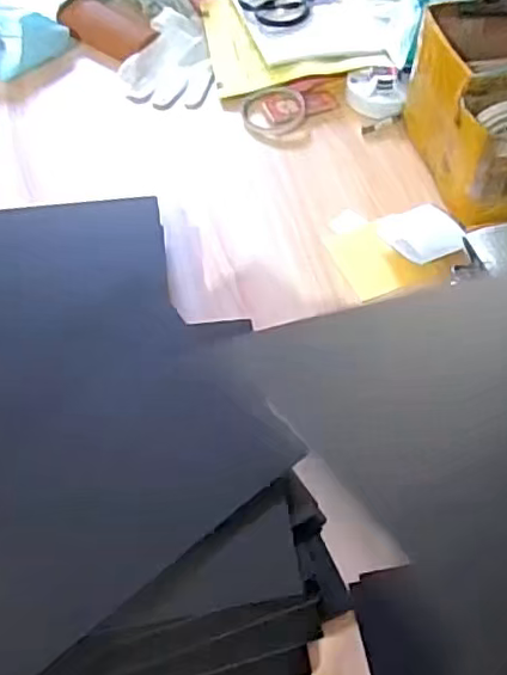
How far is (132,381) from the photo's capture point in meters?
0.557

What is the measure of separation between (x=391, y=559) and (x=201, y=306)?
0.321m

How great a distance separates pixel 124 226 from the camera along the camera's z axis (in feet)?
2.449

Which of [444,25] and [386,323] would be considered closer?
[386,323]

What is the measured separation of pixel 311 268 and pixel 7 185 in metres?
0.387

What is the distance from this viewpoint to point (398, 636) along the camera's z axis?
53.5 cm

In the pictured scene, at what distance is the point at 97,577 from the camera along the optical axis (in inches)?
19.34

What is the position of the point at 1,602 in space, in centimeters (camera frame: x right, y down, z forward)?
(-16.0, 17.0, 45.2)

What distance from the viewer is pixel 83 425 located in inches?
20.94

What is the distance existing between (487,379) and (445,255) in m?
0.191

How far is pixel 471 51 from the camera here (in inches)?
33.70

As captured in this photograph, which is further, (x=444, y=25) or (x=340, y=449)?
(x=444, y=25)

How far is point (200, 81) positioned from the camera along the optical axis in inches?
37.08

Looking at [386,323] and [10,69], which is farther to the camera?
[10,69]

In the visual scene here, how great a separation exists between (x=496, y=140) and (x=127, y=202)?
1.325 feet

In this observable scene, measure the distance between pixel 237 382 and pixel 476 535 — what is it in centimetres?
24.2

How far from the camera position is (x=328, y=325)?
61.1 centimetres

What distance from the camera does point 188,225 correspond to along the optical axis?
0.798 metres

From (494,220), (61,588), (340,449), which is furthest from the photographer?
(494,220)

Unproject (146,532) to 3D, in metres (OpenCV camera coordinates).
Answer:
(-0.080, 0.147, 0.523)

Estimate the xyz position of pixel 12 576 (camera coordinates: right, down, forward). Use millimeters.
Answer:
(-157, 157, 461)

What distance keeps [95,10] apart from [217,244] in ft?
1.519

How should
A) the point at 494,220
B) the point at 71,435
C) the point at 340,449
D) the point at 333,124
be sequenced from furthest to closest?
1. the point at 333,124
2. the point at 494,220
3. the point at 340,449
4. the point at 71,435
